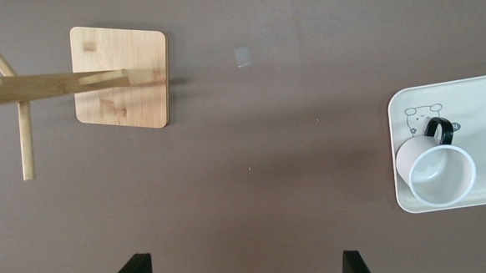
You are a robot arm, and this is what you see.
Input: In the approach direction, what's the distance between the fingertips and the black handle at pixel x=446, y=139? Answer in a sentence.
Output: Along where the gripper points, the separation between its tips and the black handle at pixel x=446, y=139 is 12.5 in.
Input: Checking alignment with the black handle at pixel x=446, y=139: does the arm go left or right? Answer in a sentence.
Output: From the hand's current position, the black handle at pixel x=446, y=139 is to the right.
